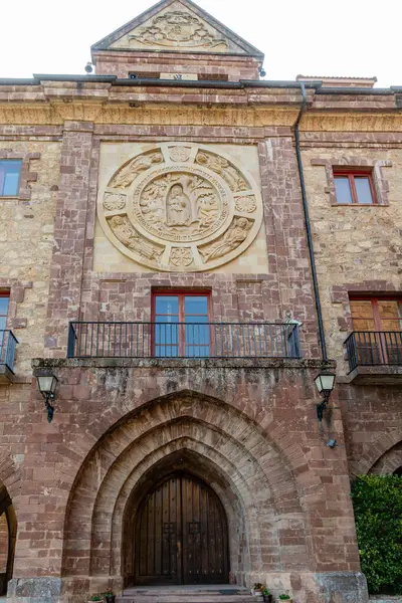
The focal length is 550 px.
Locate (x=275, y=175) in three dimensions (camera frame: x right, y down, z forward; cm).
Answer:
(203, -341, 1486)

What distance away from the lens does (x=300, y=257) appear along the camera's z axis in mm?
13844

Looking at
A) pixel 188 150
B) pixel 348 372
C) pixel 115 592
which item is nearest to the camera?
pixel 115 592

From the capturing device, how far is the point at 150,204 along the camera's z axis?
1444cm

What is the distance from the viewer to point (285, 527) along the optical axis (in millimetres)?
10742

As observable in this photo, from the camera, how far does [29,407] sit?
1102 centimetres

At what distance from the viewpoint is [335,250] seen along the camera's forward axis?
46.5 feet

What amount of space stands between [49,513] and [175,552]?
3550mm

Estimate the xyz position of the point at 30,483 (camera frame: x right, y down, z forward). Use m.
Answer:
(-3.24, 3.47, 10.46)

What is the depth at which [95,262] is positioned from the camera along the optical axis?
13.6 m

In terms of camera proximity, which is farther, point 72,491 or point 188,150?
point 188,150

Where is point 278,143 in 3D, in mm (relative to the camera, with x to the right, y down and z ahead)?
(2173, -4416, 15328)

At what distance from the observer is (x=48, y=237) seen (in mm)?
13820

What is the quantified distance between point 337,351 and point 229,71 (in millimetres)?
9560

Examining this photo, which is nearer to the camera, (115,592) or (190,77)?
(115,592)

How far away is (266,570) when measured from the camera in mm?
10680

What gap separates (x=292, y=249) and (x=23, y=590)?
9.42 metres

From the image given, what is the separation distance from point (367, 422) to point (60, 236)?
27.9 feet

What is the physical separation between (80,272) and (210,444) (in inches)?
201

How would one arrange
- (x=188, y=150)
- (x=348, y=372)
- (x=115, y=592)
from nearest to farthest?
(x=115, y=592) → (x=348, y=372) → (x=188, y=150)

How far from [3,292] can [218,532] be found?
7.61 metres

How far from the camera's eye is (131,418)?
11453mm
